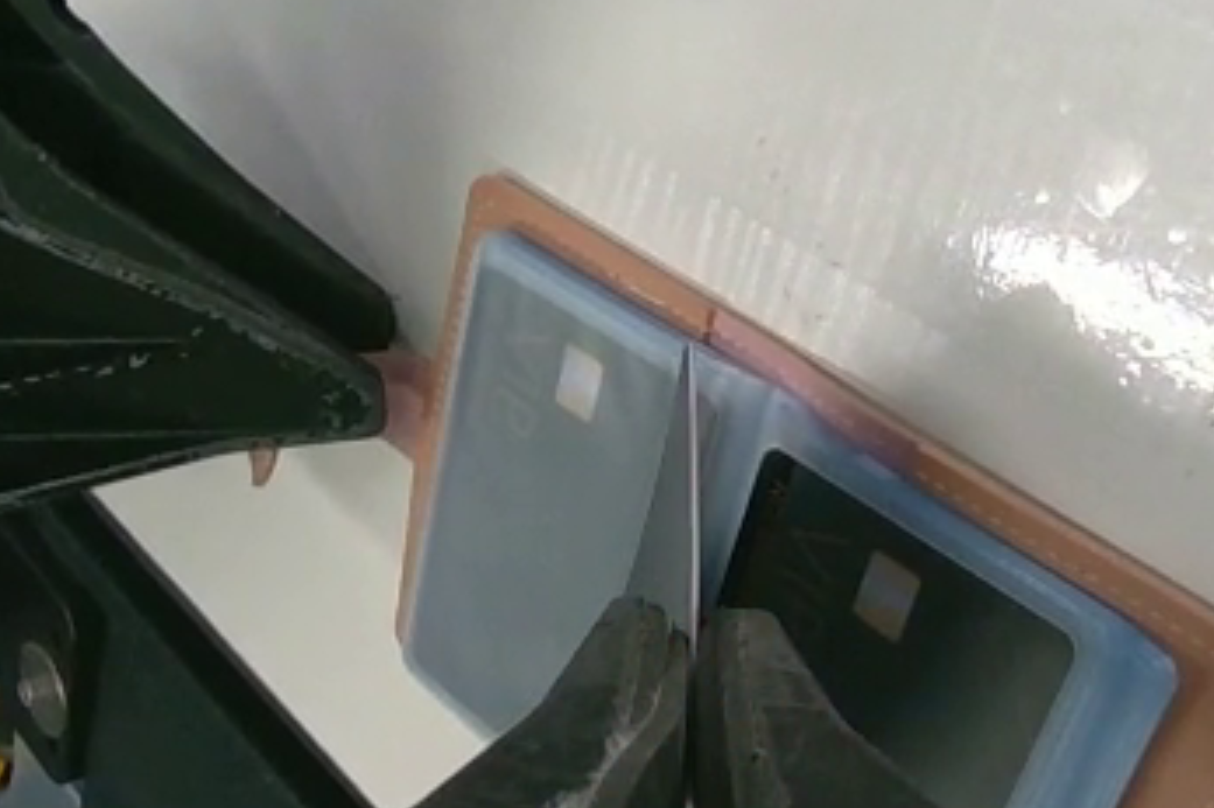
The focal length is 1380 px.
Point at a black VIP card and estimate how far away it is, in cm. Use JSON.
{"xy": [946, 669], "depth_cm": 18.8}
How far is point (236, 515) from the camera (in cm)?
32.9
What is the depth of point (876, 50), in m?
0.186
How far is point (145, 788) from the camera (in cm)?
38.8
